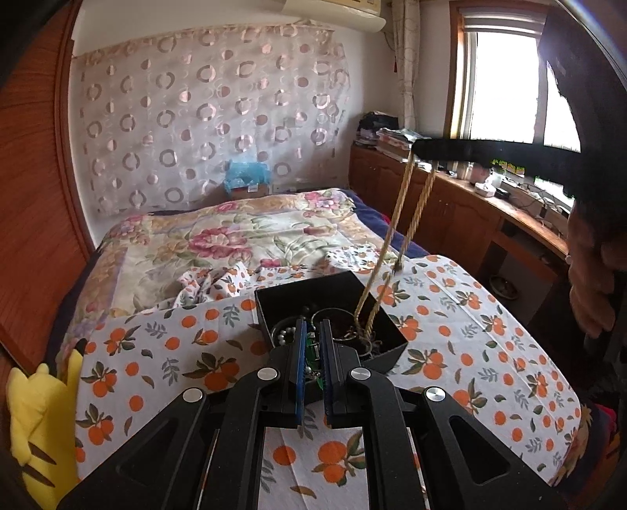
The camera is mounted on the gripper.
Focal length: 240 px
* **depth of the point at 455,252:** 52.6 in
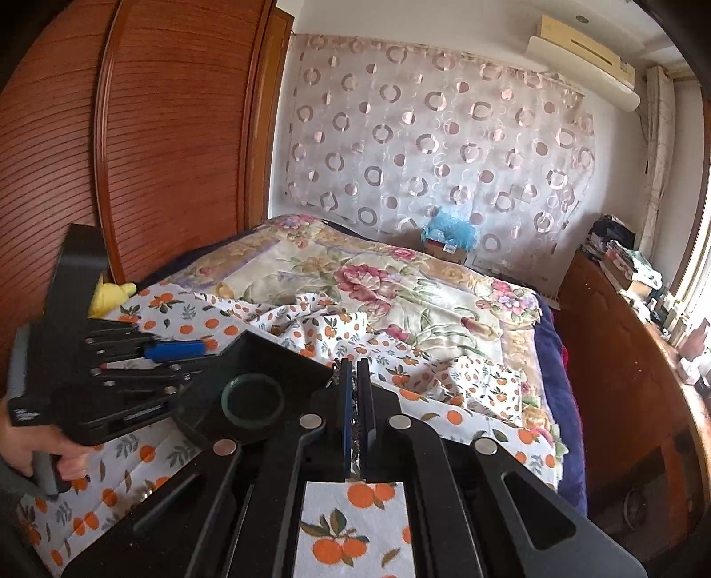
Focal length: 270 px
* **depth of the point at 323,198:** 80.8 in
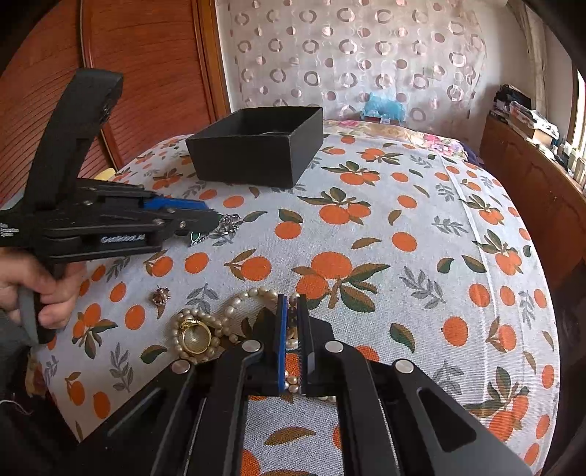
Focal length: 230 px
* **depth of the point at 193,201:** 7.3 in
